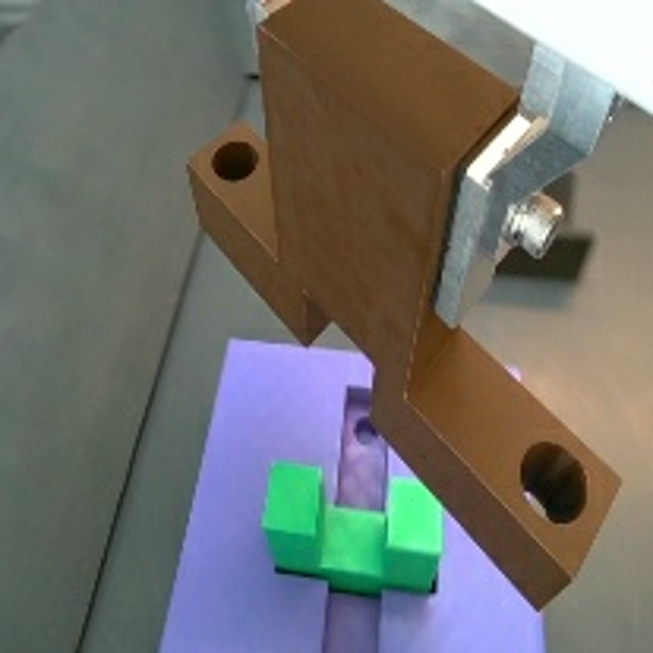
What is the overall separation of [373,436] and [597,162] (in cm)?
37.5

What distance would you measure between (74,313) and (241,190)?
0.26m

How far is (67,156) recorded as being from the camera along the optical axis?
1.428 ft

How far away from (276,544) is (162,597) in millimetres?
130

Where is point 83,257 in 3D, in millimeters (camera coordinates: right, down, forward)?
(-207, -45, 423)

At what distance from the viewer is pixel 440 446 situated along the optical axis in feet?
0.54

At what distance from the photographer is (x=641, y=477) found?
0.39 m

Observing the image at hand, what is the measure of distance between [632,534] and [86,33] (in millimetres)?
585

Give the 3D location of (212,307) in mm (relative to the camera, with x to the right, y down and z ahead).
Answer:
(-111, -14, 489)

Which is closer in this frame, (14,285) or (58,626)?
(58,626)

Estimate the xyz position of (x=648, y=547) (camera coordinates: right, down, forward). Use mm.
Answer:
(240, 124, 363)

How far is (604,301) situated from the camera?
46.4cm

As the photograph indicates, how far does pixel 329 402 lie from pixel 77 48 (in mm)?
354

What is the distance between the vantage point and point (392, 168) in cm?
11.8

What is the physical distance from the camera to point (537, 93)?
0.320ft

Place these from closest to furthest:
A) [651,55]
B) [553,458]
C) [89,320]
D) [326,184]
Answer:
[651,55]
[326,184]
[553,458]
[89,320]

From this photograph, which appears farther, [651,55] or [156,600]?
[156,600]

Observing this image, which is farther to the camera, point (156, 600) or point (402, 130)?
point (156, 600)

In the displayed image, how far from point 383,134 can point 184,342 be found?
0.39 m

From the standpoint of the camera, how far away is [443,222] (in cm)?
11.9

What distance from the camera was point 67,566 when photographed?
359mm

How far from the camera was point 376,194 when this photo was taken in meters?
0.13

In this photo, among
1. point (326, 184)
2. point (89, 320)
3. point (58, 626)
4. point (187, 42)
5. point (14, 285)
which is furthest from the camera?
point (187, 42)
